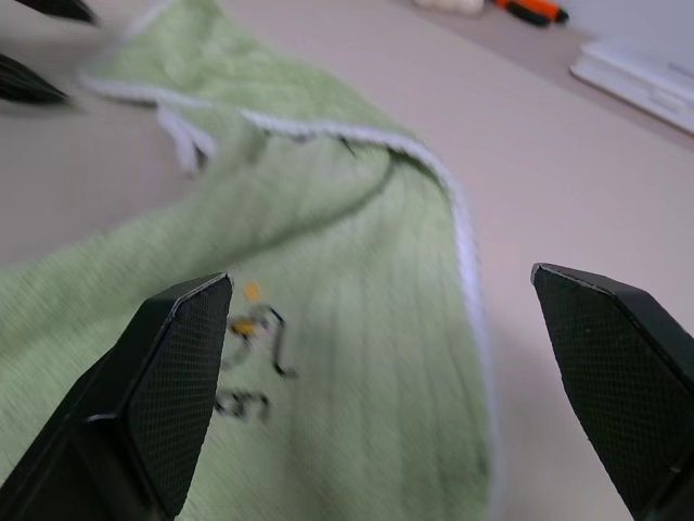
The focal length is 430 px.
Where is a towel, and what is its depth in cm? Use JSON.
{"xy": [329, 212], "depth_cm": 21.5}
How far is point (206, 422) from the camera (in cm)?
8.3
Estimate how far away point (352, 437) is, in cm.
13.9
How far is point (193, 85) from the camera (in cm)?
29.5
